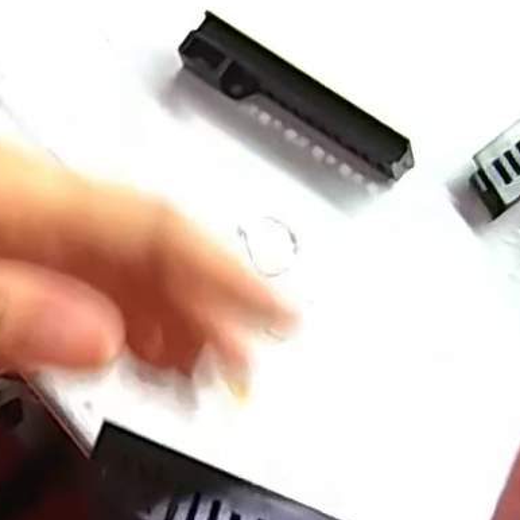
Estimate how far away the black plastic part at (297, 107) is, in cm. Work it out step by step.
Edges: (188, 35), (404, 174)
Real span ≈ 9.9 cm
Span in pixels = sqrt((404 - 188)^2 + (174 - 35)^2) = 257 px
Focal length ≈ 810 px
Distance = focal length * real span / span in pixels = 810 * 9.9 / 257 = 31.2 cm
